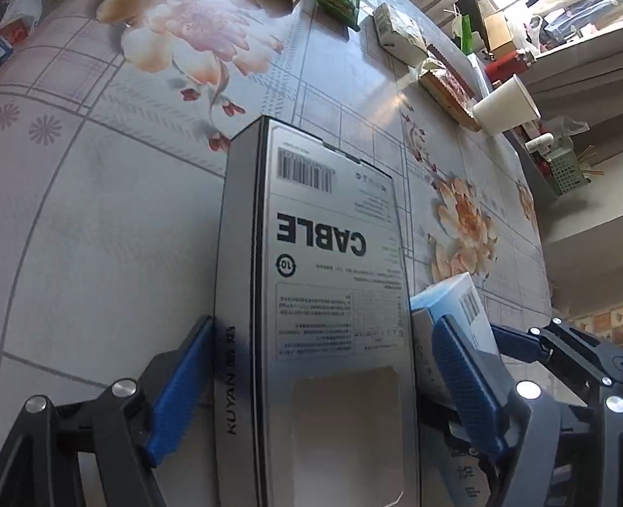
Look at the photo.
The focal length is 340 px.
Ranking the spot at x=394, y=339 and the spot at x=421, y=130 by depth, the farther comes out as the spot at x=421, y=130.
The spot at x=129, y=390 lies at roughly 7.3 cm from the camera.
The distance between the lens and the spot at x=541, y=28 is 105.0 cm.
